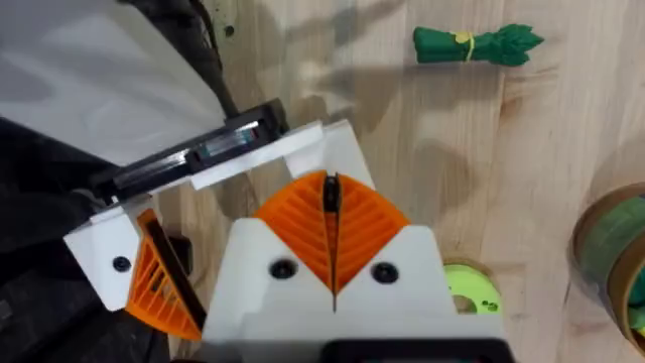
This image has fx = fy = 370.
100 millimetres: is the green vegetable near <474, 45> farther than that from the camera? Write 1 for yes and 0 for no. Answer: 1
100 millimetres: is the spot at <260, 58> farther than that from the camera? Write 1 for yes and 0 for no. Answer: 1
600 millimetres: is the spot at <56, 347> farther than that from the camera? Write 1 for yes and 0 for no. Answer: 0
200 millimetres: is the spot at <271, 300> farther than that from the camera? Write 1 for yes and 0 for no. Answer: 0
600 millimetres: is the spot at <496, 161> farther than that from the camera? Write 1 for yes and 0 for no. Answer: 0
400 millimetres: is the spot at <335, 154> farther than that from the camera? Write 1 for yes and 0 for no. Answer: 0
